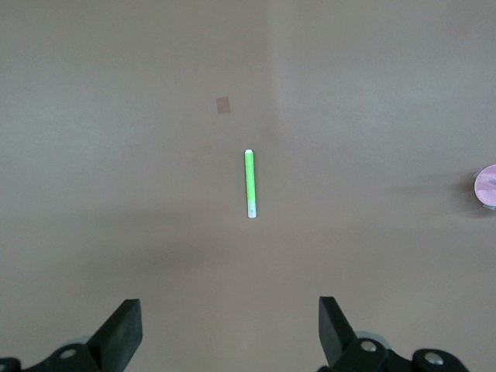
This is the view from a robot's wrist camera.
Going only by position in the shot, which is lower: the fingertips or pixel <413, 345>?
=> pixel <413, 345>
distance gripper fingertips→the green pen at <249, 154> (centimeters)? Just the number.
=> 43.7
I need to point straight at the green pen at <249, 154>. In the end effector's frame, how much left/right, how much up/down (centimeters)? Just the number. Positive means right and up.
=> (0.7, 9.2)
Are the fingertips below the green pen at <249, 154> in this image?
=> yes
